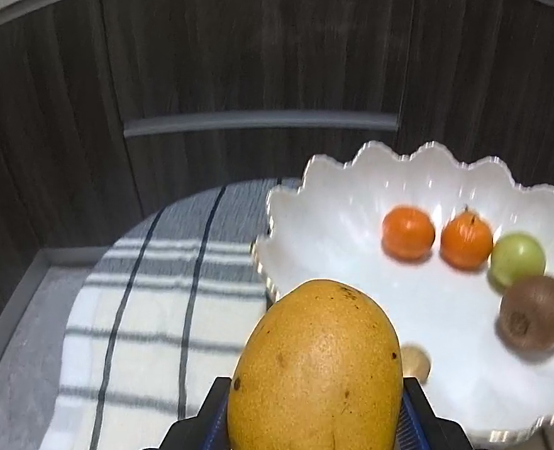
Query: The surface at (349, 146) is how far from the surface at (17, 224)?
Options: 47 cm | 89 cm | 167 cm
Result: 89 cm
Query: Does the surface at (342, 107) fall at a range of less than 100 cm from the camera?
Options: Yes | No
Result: Yes
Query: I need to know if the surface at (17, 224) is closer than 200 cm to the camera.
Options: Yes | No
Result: Yes
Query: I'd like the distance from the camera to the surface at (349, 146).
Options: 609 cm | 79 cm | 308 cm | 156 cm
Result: 79 cm
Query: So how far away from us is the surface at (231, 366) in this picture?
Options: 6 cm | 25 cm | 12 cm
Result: 25 cm
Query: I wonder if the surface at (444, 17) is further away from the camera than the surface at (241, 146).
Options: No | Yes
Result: No
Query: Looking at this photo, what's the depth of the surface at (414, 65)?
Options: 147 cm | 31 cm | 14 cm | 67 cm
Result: 67 cm
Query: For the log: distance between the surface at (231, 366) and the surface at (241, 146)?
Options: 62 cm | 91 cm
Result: 62 cm
